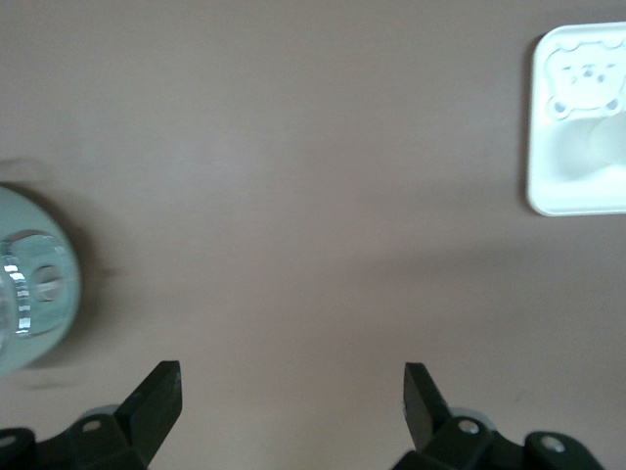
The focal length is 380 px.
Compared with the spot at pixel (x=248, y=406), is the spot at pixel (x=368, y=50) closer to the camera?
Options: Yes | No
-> Yes
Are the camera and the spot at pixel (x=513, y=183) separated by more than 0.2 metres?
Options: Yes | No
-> Yes
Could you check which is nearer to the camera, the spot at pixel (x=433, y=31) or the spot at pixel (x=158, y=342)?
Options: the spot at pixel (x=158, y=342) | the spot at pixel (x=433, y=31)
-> the spot at pixel (x=433, y=31)
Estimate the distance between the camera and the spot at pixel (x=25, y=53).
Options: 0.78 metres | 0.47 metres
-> 0.47 metres
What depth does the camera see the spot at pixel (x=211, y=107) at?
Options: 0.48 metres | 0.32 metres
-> 0.48 metres
